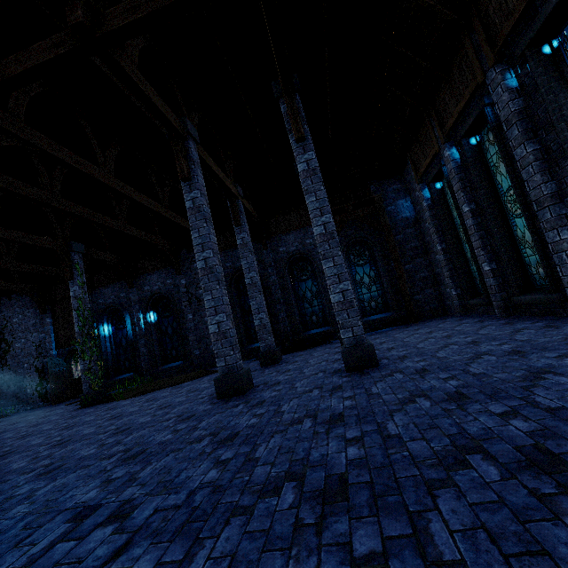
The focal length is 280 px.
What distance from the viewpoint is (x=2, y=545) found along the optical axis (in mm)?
2621

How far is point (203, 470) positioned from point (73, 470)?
2.54m

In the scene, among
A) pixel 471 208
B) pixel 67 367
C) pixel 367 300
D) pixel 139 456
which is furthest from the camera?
pixel 67 367

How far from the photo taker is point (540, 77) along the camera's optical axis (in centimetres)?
545

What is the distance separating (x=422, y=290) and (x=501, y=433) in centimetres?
1182

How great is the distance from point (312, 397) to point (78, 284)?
12.2 metres

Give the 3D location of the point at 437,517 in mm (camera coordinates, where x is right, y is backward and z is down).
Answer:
(929, -1723, 1418)

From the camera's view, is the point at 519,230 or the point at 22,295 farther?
the point at 22,295

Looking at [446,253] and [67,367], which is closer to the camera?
[446,253]

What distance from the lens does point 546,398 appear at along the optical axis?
9.41 ft

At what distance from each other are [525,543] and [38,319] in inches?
887

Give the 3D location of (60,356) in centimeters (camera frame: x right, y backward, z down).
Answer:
(-1318, -1677, 427)

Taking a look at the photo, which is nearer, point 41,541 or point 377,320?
point 41,541

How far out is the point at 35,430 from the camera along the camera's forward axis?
28.2ft

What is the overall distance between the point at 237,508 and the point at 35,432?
31.1 feet

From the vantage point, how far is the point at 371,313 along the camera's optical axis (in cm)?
1401

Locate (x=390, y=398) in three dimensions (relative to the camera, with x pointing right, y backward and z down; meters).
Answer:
(1.48, -3.94, 1.60)

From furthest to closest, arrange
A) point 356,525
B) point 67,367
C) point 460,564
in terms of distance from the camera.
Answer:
1. point 67,367
2. point 356,525
3. point 460,564

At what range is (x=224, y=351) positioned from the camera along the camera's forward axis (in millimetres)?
6777

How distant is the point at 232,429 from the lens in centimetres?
430

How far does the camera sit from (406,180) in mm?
13734

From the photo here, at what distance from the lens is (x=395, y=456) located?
2492 mm

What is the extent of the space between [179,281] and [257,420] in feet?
41.2
